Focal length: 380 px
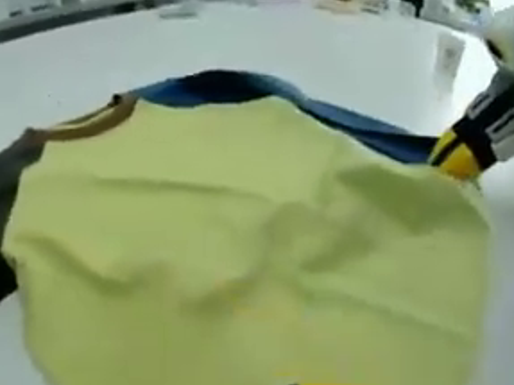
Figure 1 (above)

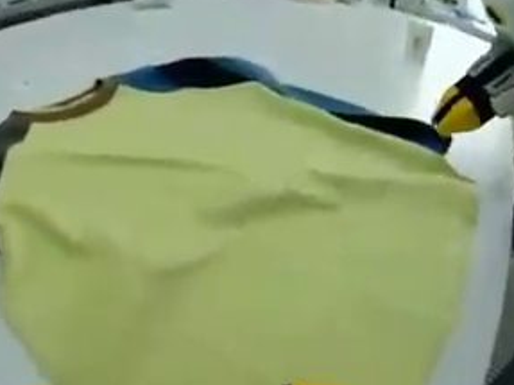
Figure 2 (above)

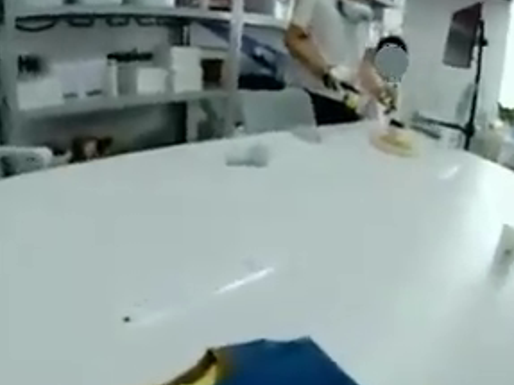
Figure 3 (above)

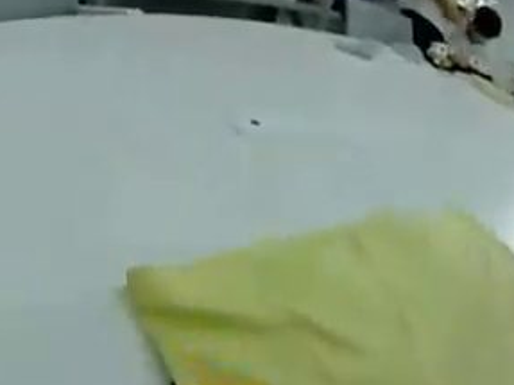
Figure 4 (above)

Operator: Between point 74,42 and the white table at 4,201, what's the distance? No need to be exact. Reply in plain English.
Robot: 450 mm or so.
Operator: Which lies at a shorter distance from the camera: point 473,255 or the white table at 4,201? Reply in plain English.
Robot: Closer: the white table at 4,201
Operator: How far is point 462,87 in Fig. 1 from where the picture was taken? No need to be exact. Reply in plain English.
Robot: About 656 mm from the camera.
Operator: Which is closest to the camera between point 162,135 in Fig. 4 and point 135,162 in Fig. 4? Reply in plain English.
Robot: Looks like point 135,162 in Fig. 4.
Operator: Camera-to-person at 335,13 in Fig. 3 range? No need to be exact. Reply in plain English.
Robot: Maybe 1670 mm.
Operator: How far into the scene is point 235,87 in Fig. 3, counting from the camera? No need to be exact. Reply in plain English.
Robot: 2655 mm, roughly.
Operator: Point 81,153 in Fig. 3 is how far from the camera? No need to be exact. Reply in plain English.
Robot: Maybe 2252 mm.
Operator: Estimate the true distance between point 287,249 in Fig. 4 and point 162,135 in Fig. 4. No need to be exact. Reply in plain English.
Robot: About 175 mm, straight-line.
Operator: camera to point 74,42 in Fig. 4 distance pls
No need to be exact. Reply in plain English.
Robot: It's about 570 mm away.
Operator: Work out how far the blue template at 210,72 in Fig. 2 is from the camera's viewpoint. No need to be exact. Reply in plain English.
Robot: It's 437 mm away.
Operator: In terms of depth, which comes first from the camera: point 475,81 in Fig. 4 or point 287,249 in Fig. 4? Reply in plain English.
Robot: Pretty sure it's point 287,249 in Fig. 4.
